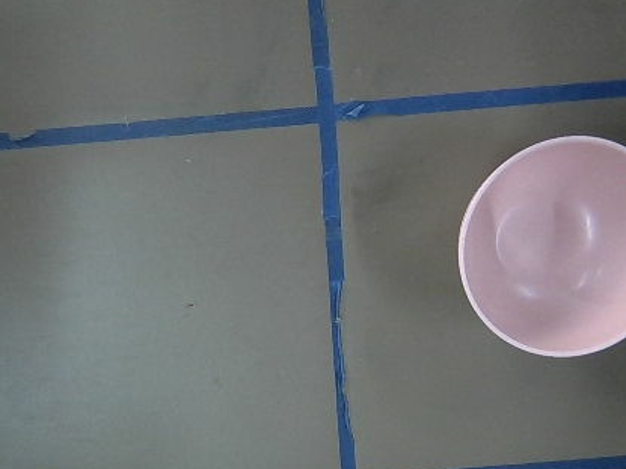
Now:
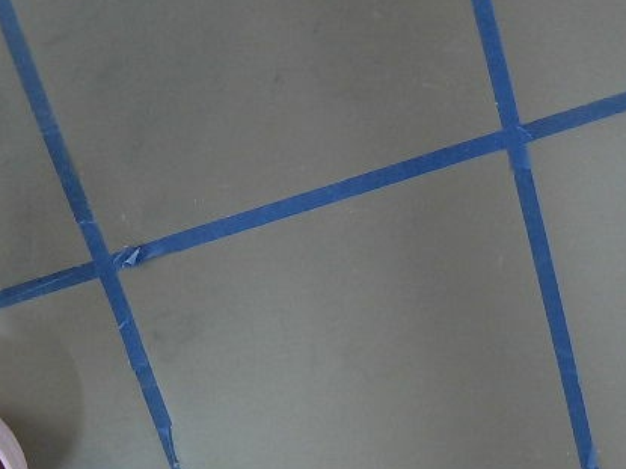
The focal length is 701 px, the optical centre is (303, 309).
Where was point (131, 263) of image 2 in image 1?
[353, 116]
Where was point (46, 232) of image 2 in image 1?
[282, 69]
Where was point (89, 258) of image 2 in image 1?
[315, 103]
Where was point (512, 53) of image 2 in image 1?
out of view
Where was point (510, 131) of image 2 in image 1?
out of view
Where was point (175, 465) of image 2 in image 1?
[337, 320]
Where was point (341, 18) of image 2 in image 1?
out of view
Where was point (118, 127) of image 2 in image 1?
out of view
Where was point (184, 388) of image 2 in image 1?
[366, 247]
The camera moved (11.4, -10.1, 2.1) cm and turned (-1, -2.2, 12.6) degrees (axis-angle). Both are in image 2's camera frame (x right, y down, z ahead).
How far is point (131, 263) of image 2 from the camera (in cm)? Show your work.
Same point in image 1: (353, 116)
Lens distortion: small
Corrected for the turn = (353, 116) rotated by (1, 2.2, -12.6) degrees = (335, 93)
Disparity in x = 335 − 131 = 204 px
Pixels from centre = 335 − 303 = 32 px
Depth = (focal length × move right − pixels from centre × move ahead) ÷ disparity = (701 × 11.4 − 32 × 2.1) ÷ 204 = (7991.4 − 67.2) ÷ 204 = 7924.2 ÷ 204 = 38.8 cm
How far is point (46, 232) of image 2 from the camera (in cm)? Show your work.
Same point in image 1: (282, 69)
Lens distortion: small
Corrected for the turn = (282, 69) rotated by (1, 2.2, -12.6) degrees = (255, 63)
Disparity in x = 255 − 46 = 209 px
Pixels from centre = 255 − 303 = -48 px
Depth = (focal length × move right − pixels from centre × move ahead) ÷ disparity = (701 × 11.4 − (-48) × 2.1) ÷ 209 = (7991.4 − (-100.8)) ÷ 209 = 8092.2 ÷ 209 = 38.7 cm
